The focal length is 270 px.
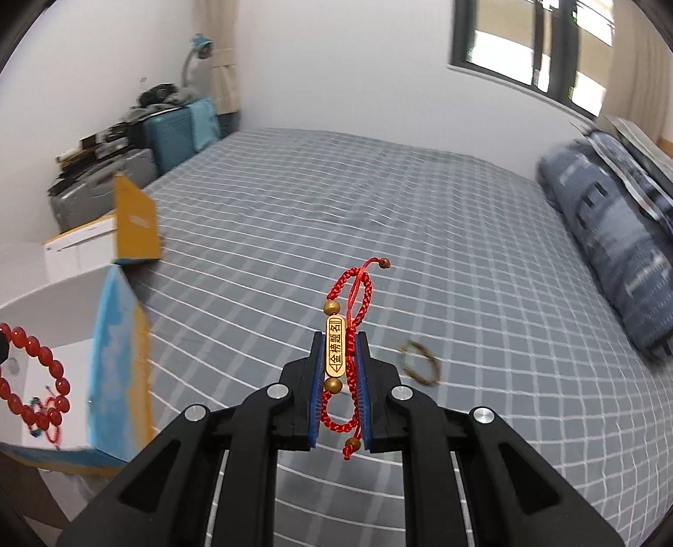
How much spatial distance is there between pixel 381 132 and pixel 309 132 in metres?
0.315

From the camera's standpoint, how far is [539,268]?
51.3 cm

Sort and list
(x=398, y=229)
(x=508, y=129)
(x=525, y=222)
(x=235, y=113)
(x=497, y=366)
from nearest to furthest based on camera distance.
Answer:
(x=497, y=366) < (x=398, y=229) < (x=525, y=222) < (x=508, y=129) < (x=235, y=113)

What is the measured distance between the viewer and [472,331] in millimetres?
362

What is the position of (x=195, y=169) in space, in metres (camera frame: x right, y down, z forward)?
(-0.527, -0.387, 0.838)

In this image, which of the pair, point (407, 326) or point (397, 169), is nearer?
point (407, 326)

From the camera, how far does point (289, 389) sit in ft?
0.257

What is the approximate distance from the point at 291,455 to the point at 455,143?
114.3 centimetres

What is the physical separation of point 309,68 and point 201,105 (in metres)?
0.508

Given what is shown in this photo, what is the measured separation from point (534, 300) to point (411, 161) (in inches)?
26.43

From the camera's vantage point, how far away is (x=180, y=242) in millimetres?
505

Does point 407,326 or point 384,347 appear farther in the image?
point 407,326

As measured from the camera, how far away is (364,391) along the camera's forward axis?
0.083 meters

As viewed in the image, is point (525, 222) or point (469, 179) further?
point (469, 179)

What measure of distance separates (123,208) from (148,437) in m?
0.297

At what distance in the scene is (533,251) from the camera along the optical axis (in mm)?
566

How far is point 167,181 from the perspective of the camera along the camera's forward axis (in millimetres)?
760

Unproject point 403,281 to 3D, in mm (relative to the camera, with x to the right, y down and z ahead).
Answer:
(116, 13, 449)

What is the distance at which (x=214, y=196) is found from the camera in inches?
27.03

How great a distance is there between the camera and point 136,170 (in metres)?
0.741

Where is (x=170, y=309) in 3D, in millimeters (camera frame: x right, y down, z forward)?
(-259, 56, 355)

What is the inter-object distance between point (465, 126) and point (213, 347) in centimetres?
111.6

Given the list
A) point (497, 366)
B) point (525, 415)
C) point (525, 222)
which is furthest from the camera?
point (525, 222)
